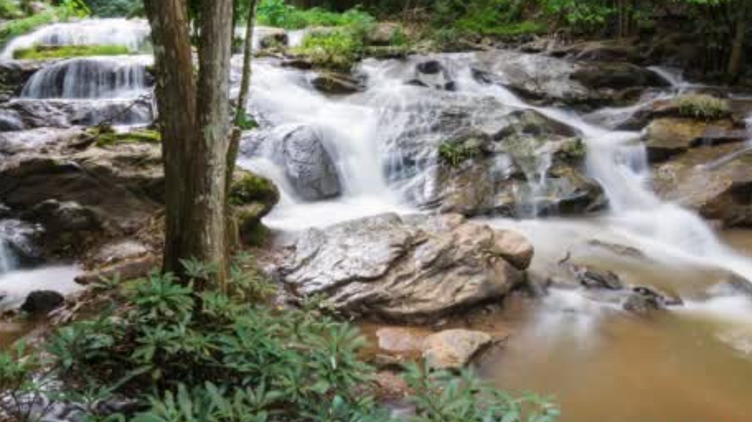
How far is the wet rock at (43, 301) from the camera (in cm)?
437.1
